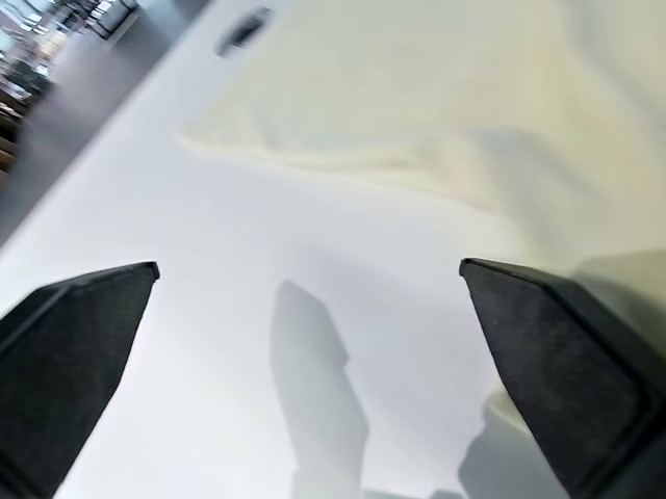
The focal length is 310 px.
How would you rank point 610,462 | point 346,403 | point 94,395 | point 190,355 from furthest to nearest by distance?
point 190,355
point 346,403
point 94,395
point 610,462

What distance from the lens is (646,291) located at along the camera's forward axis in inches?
3.33

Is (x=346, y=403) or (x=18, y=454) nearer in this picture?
(x=18, y=454)

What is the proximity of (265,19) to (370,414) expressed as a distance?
0.409 m

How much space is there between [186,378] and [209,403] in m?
0.022

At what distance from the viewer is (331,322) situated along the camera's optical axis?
125 millimetres

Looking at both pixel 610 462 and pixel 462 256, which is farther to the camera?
pixel 462 256

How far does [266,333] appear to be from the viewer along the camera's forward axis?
13.9 centimetres

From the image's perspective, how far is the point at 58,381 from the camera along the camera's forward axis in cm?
6.2

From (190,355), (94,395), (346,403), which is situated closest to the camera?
(94,395)

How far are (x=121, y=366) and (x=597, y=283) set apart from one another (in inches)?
5.23

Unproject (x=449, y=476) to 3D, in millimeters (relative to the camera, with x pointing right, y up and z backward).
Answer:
(32, -59, -87)

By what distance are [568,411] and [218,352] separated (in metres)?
0.133

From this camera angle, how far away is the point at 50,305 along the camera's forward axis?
0.061m

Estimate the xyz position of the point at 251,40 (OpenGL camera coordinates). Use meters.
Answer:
(-0.086, 0.238, -0.336)

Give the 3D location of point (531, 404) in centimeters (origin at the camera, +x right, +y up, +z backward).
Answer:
(4.4, -3.1, -6.9)

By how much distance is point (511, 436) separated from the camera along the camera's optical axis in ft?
0.281

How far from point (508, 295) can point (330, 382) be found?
0.222 feet

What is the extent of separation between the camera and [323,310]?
130 millimetres

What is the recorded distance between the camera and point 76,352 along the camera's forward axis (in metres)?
0.066

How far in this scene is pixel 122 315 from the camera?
0.083 meters

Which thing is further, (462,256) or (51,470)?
(462,256)
